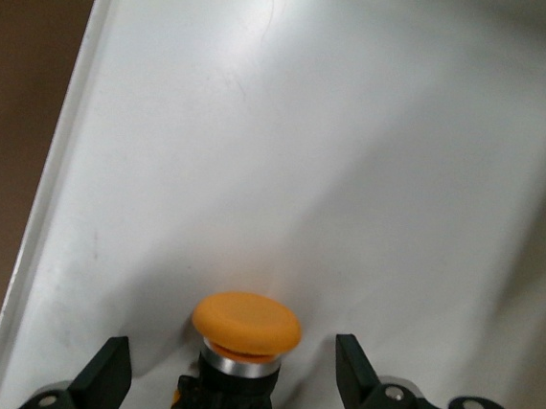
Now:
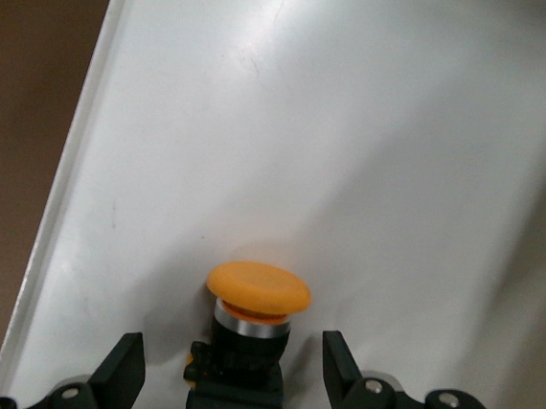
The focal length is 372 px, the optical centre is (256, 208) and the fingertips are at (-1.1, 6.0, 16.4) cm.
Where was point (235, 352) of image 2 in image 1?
[222, 392]
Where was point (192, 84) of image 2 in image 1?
[176, 106]
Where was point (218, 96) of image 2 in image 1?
[204, 119]
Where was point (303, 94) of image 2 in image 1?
[291, 117]
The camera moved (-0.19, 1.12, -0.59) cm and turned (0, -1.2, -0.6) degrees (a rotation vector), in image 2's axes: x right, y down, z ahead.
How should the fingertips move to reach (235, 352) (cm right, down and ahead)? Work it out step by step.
In image 1: (222, 392)
Lens distortion: small
Without the rotation = (222, 392) rotated by (0, 1.2, 0.6) degrees = (228, 391)
Disparity in y = 391 - 352 = 39 px
Pixels from centre = 391 - 208 = 183 px
Depth = (focal length * move down - pixels from centre * move ahead) / disparity = (372 * 1.12 - 183 * (-0.59)) / 39 = (416.64 - (-107.97)) / 39 = 524.61 / 39 = 13.5 cm
Right of the camera = (x - centre x) * depth / focal length = (235 - 256) * 13.5 / 372 = -0.8 cm
Down from the camera = (y - centre y) * depth / focal length = (352 - 208) * 13.5 / 372 = 5.2 cm
Offset = (right, down, depth) - fingertips = (-0.8, 5.2, 13.5) - (-1.1, 6.0, 16.4) = (0.3, -0.8, -2.9) cm
Would closing now pinch that exact spot? maybe
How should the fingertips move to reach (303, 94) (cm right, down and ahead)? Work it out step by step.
In image 1: (291, 117)
Lens distortion: small
Without the rotation = (291, 117) rotated by (0, 1.2, 0.6) degrees = (300, 117)
Disparity in y = 117 - 94 = 23 px
Pixels from centre = 117 - 208 = -91 px
Depth = (focal length * move down - pixels from centre * move ahead) / disparity = (372 * 1.12 - (-91) * (-0.59)) / 23 = (416.64 - 53.69) / 23 = 362.95 / 23 = 15.8 cm
Right of the camera = (x - centre x) * depth / focal length = (303 - 256) * 15.8 / 372 = 2.0 cm
Down from the camera = (y - centre y) * depth / focal length = (94 - 208) * 15.8 / 372 = -4.8 cm
Offset = (right, down, depth) - fingertips = (2.0, -4.8, 15.8) - (-1.1, 6.0, 16.4) = (3.1, -10.8, -0.6) cm
Would closing now pinch that exact spot? no
